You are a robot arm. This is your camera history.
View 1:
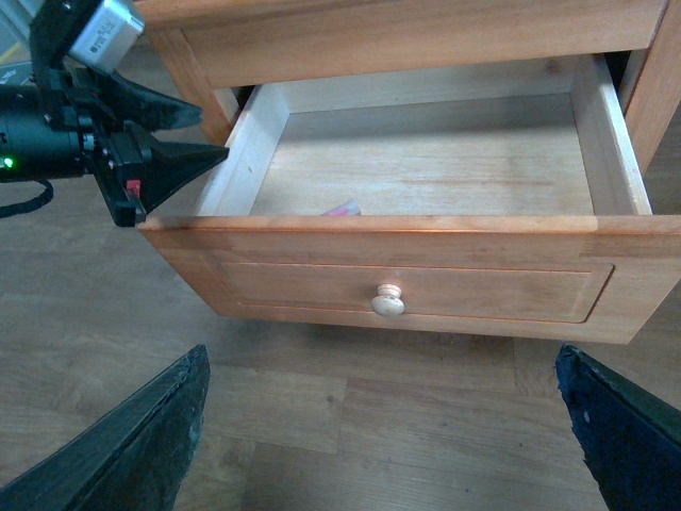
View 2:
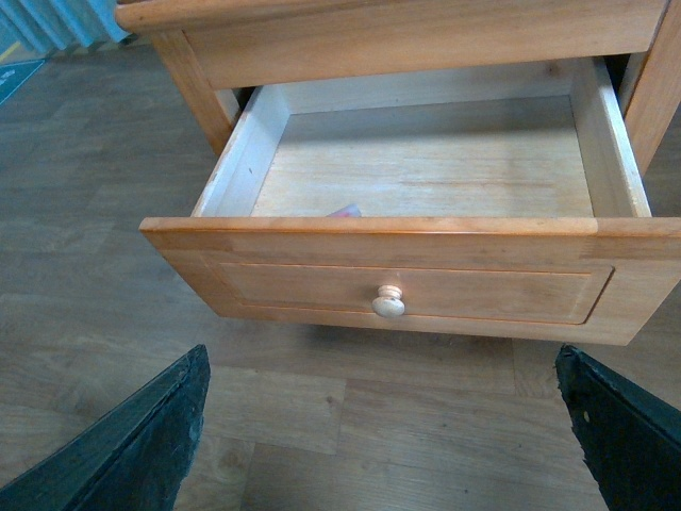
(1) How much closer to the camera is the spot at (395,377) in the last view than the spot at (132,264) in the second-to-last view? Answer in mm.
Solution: 257
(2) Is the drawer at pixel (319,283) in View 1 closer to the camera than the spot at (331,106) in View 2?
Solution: yes
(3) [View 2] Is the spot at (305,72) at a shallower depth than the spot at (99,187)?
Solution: yes
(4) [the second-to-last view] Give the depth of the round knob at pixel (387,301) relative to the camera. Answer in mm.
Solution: 315
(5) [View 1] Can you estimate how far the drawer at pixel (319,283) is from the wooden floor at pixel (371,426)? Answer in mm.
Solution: 340
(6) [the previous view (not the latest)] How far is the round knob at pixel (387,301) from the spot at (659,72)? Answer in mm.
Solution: 273
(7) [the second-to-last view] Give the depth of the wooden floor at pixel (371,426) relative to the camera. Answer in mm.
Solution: 598
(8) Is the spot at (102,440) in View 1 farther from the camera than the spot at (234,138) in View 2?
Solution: no
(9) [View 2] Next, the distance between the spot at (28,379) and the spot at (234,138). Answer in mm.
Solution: 679
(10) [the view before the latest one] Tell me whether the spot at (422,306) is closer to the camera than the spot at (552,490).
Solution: yes
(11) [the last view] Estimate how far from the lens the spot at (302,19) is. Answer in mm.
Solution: 340
